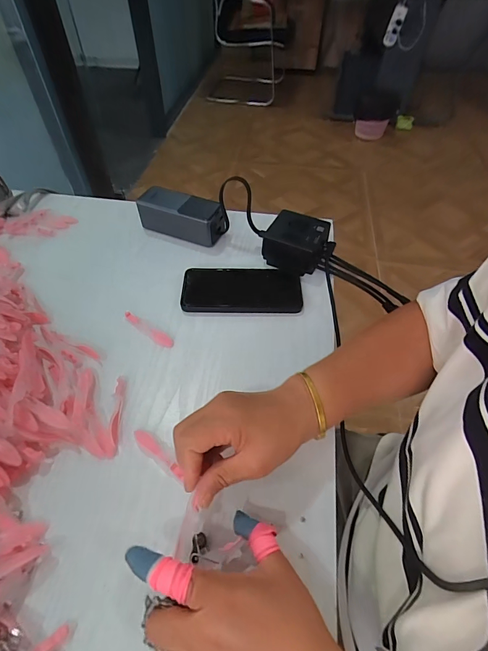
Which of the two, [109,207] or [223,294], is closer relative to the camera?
[223,294]

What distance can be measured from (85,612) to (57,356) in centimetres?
24.5

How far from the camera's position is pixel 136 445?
344mm

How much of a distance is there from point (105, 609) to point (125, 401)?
173mm

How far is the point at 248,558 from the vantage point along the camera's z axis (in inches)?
11.32

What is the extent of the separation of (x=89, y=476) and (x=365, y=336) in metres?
0.302

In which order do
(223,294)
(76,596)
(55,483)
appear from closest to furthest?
(76,596)
(55,483)
(223,294)

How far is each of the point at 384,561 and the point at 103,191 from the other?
1.988 metres

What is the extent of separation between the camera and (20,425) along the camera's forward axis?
0.334 m

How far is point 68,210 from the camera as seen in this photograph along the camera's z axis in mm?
587

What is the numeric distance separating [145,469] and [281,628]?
171mm

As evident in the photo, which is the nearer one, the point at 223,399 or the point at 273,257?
the point at 223,399

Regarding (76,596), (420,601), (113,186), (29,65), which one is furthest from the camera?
(113,186)

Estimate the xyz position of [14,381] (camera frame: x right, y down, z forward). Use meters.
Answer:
(-0.234, 0.057, 0.355)

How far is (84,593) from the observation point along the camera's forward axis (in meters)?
0.273

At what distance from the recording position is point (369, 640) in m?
0.297

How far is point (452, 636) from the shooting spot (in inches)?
7.85

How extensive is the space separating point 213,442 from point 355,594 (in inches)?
8.75

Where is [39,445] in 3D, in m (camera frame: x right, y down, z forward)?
(-0.198, 0.115, 0.336)

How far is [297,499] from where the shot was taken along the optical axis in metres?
0.316

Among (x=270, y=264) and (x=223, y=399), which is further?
(x=270, y=264)

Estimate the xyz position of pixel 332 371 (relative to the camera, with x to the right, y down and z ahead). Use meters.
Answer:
(0.084, 0.044, 0.332)

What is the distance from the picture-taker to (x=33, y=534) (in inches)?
11.60
